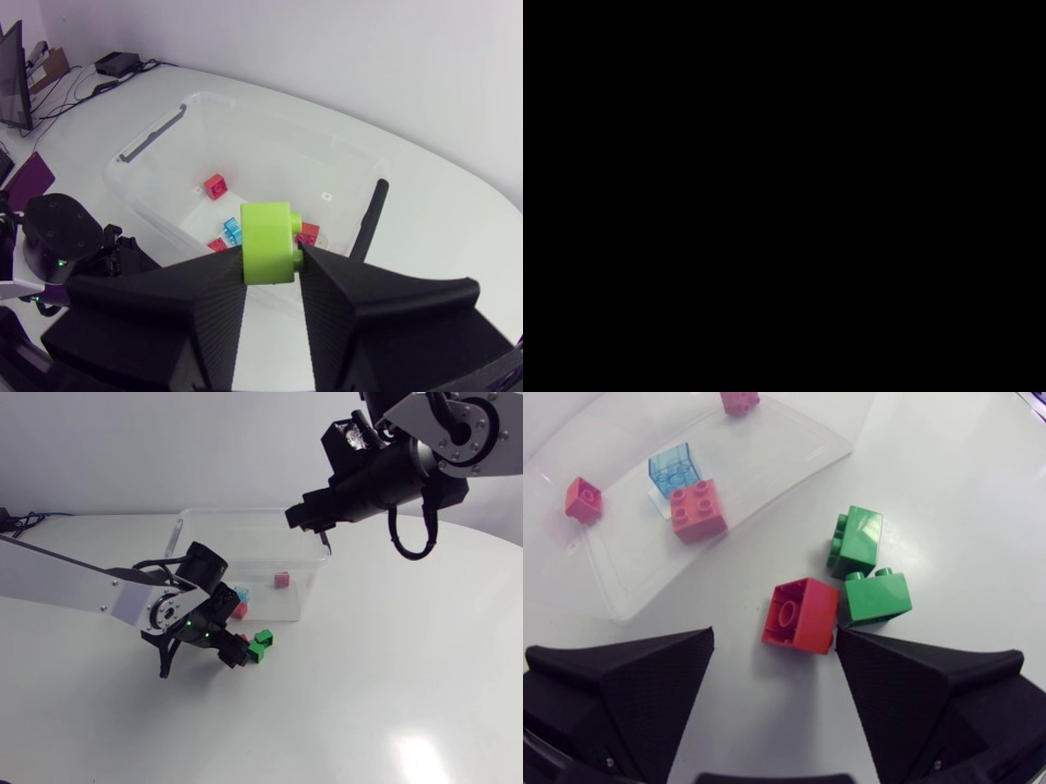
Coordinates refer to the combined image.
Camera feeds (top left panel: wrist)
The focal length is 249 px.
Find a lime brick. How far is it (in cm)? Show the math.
Location: (268, 240)
Opposite edges: (271, 202), (273, 283)
Size in pixels = √((273 - 271)² + (283 - 202)²) = 81 px
True size ≈ 3.2 cm
Depth = focal length × true size / size in pixels = 249 × 3.2 / 81 = 9.8 cm
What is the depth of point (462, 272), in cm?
33.8
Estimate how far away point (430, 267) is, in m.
0.350
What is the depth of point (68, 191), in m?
0.424
